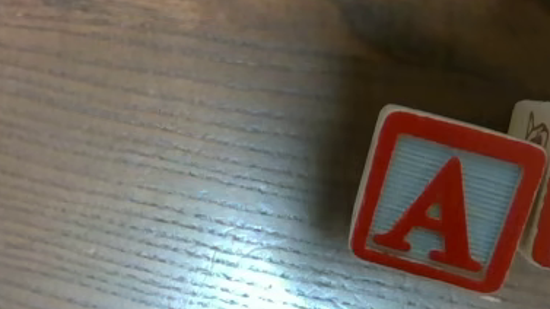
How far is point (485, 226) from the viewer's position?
82 millimetres

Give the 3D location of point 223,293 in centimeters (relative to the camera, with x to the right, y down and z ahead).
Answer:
(-1.4, 3.8, 12.7)

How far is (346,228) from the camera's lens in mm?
118

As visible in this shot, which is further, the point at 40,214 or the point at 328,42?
the point at 40,214

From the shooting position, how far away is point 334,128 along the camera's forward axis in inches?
4.55

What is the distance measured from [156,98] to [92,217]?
0.04 m

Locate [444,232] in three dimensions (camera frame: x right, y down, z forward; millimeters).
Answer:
(31, 14, 84)

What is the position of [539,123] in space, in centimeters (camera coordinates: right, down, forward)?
(5.2, -0.6, 9.1)

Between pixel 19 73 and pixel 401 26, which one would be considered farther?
pixel 19 73

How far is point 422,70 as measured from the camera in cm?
11.0

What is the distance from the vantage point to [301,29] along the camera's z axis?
114mm

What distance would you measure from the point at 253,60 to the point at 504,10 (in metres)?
0.06

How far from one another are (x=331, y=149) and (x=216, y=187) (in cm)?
3.1

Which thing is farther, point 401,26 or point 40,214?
point 40,214

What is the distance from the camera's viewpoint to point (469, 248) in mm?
83

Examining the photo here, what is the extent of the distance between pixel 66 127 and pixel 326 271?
0.08 meters

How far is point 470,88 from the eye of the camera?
0.11 m

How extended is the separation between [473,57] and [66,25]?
101 mm

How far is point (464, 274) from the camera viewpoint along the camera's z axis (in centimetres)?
8.4

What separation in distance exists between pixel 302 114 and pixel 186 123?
1.19 inches

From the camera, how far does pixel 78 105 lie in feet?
0.42
